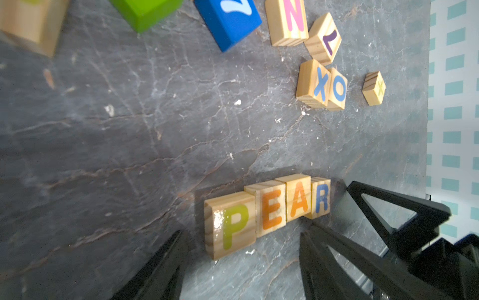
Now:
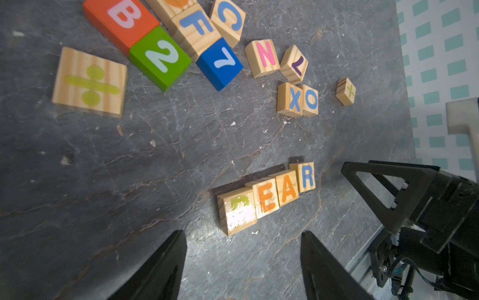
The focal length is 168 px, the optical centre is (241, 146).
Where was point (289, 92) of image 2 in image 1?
[315, 73]
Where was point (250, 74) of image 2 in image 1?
[268, 40]
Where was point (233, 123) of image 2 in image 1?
[238, 102]
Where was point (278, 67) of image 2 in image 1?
[306, 35]
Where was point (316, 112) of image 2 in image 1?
[342, 106]
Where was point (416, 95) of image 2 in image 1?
[436, 108]
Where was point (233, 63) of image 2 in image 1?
[248, 11]
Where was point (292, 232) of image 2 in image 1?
[295, 252]
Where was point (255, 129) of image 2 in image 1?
[266, 116]
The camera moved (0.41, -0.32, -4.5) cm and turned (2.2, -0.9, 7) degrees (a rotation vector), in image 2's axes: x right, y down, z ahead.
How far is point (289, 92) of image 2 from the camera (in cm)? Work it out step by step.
Match in image 1: (315, 73)
Lens distortion: small, but non-square pixels can throw off triangulation
Estimated depth ≈ 18.7 cm
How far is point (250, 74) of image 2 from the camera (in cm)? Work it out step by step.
Match in image 1: (268, 40)
Lens distortion: small, but non-square pixels can throw off triangulation
Estimated depth ≈ 17.8 cm
